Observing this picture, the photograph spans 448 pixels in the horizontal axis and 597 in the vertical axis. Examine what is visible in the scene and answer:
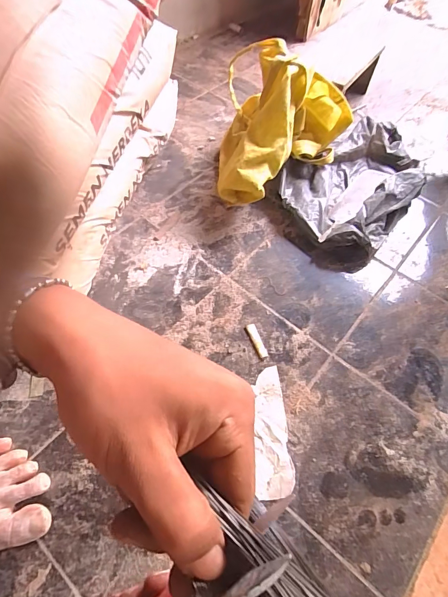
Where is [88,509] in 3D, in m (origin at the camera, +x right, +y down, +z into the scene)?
(-0.152, 0.237, 0.403)

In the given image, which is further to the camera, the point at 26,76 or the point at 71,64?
the point at 71,64

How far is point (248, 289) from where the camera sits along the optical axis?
0.573m

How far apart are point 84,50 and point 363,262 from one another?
1.604 ft

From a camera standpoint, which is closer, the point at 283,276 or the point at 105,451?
the point at 105,451

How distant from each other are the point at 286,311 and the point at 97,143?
343 mm

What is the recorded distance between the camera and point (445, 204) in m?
0.704

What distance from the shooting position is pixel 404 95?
91.6 cm

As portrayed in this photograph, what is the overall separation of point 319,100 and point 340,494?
68.0 cm

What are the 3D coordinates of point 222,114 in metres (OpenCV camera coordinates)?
(-0.004, -0.432, 0.839)

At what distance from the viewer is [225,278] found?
0.582 meters

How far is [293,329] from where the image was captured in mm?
535

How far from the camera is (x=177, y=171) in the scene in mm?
728

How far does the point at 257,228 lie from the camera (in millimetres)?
644

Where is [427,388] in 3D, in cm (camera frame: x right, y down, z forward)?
(27.9, 12.4, 49.1)

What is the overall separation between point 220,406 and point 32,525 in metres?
0.351

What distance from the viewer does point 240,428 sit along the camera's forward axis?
159 mm

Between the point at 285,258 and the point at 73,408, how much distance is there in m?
0.511

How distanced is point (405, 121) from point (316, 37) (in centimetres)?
46.1

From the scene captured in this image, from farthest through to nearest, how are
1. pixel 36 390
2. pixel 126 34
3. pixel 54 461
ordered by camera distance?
1. pixel 36 390
2. pixel 54 461
3. pixel 126 34

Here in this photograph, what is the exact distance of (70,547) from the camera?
38.4 cm

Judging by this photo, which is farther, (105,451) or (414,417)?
(414,417)

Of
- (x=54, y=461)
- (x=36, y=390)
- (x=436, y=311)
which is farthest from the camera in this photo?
(x=436, y=311)
